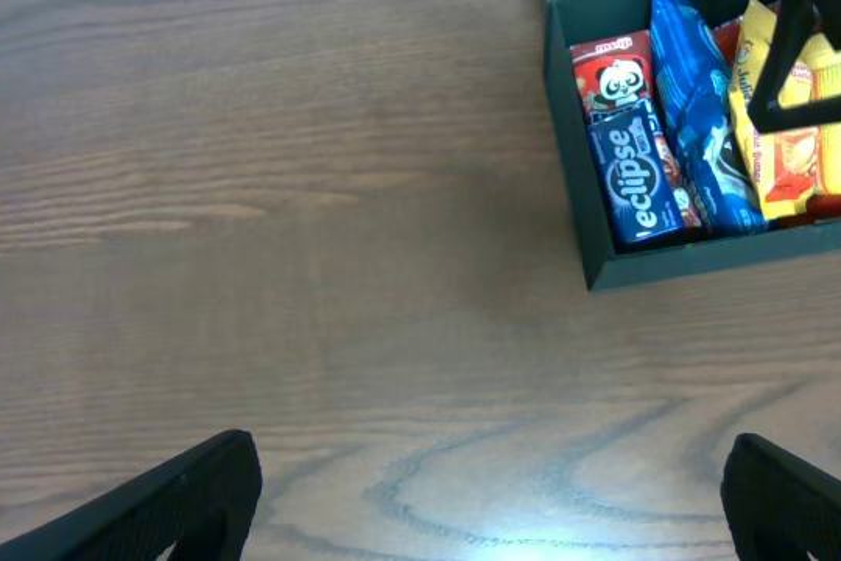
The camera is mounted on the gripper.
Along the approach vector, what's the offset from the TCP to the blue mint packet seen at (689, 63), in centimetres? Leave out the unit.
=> 27.7
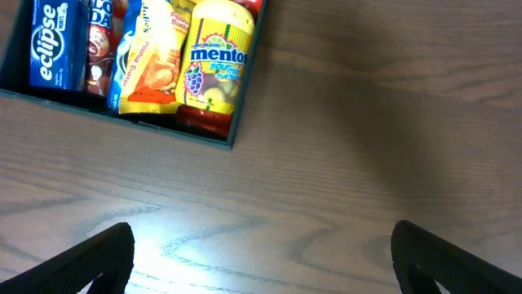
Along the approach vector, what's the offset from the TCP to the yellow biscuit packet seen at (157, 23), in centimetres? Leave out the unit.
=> 16.4
